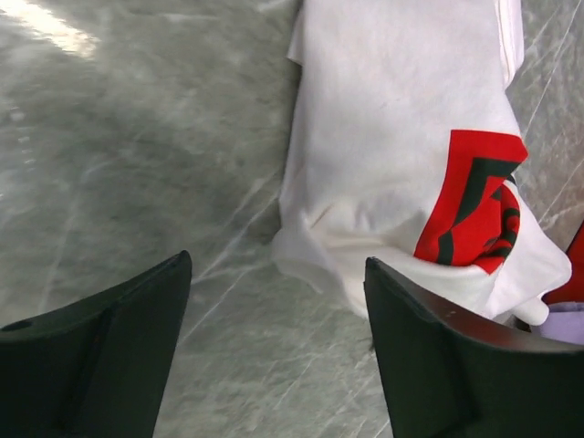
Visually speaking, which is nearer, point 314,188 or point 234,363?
point 314,188

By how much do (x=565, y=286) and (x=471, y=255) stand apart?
40.6cm

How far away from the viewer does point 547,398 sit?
4.7 centimetres

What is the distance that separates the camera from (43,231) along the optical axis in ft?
0.503

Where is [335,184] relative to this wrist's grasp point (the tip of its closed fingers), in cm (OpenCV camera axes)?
(2.7, -3.5, 1.6)

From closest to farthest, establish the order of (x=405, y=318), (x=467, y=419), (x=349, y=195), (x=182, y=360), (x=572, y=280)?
(x=467, y=419), (x=405, y=318), (x=349, y=195), (x=182, y=360), (x=572, y=280)

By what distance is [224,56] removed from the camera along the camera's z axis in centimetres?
17.1

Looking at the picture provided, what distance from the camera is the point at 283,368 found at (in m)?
0.258

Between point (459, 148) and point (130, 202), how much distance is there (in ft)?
0.479

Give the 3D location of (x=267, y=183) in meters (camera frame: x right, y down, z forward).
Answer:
(-0.013, -0.021, 0.205)

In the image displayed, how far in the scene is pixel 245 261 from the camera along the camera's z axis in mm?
212

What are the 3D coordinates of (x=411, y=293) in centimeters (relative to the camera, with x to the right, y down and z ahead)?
(3.4, 2.0, 10.1)

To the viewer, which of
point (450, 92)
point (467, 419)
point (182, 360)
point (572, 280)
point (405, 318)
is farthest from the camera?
point (572, 280)

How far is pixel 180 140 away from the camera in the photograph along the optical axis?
6.77 inches

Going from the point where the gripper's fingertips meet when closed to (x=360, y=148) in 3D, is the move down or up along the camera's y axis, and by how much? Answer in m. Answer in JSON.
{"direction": "up", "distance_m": 0.050}

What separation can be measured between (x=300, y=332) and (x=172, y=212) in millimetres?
131

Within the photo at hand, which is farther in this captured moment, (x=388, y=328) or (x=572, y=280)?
(x=572, y=280)

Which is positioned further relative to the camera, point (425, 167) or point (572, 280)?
point (572, 280)

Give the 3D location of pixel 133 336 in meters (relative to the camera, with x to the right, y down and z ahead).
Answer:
(-0.043, 0.031, 0.096)

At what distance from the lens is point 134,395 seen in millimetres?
98

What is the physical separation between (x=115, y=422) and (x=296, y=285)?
159 mm

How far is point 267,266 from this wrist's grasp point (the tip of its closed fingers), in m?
0.074

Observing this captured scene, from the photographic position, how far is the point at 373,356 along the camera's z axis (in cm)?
31.2

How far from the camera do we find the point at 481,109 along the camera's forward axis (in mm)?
137

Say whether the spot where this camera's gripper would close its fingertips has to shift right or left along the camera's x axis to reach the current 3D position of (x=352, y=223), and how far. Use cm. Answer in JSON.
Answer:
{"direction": "right", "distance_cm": 3.5}

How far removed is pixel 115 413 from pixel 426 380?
2.97 inches

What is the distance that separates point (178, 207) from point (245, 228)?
41 mm
